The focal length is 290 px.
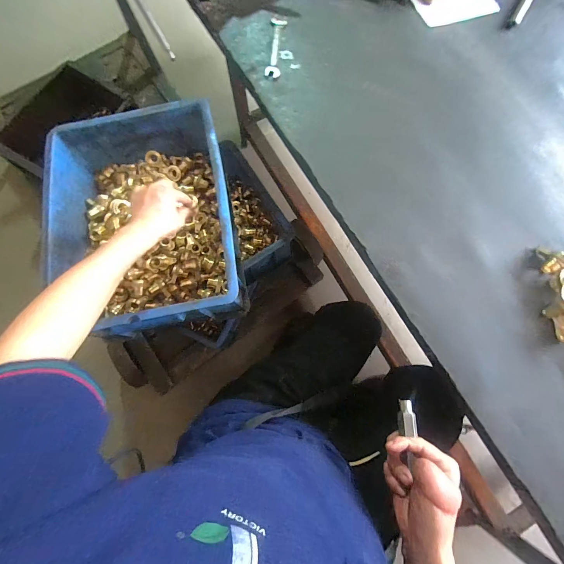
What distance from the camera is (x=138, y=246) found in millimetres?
409

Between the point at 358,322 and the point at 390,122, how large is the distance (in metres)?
0.378

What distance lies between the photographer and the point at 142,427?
885 millimetres

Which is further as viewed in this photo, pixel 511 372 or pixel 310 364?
pixel 310 364

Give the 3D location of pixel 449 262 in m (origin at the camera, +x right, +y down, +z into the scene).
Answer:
(0.250, -0.029, 0.436)

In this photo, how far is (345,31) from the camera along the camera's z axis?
0.547 metres

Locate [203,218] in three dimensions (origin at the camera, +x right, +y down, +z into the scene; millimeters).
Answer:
(-167, -135, 624)

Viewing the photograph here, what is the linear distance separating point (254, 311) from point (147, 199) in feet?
1.763

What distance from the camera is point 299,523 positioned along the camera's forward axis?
23.3 centimetres

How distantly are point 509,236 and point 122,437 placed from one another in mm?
1068

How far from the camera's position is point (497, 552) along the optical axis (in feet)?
2.939

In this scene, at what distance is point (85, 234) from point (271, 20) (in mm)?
552

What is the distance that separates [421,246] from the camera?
445 millimetres

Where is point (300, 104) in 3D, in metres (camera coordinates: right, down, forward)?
(0.032, -0.315, 0.518)

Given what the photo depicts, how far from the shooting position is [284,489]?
26.7 centimetres

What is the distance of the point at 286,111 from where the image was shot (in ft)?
1.683

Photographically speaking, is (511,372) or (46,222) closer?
(511,372)

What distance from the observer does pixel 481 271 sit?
0.433m

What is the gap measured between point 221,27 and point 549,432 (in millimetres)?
844

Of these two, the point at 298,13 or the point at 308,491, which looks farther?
the point at 298,13

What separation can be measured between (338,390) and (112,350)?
677 millimetres

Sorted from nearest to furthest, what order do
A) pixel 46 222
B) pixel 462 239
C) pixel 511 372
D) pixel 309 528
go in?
pixel 309 528, pixel 511 372, pixel 462 239, pixel 46 222

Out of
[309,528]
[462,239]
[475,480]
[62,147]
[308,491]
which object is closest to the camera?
[309,528]
